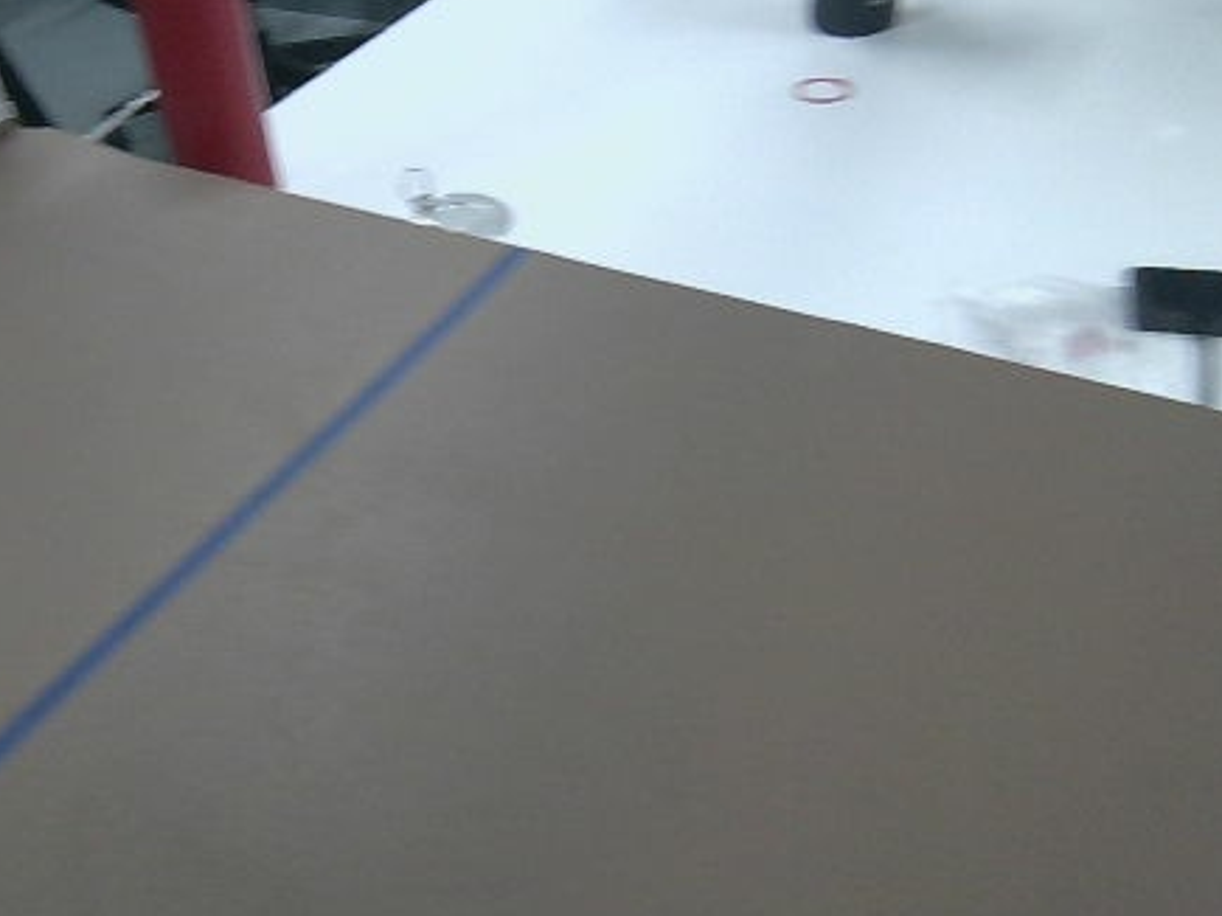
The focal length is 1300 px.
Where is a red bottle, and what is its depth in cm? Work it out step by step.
Position in the image: (203, 35)
Endpoints: (143, 52), (253, 28)
Size in pixels = √((253 - 143)² + (52 - 28)²) = 113 px
Actual size ≈ 6.2 cm
Depth = focal length · actual size / size in pixels = 1300 · 6.2 / 113 = 71.3 cm
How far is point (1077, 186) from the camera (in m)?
0.81
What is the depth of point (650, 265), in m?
0.77
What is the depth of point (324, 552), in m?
0.49
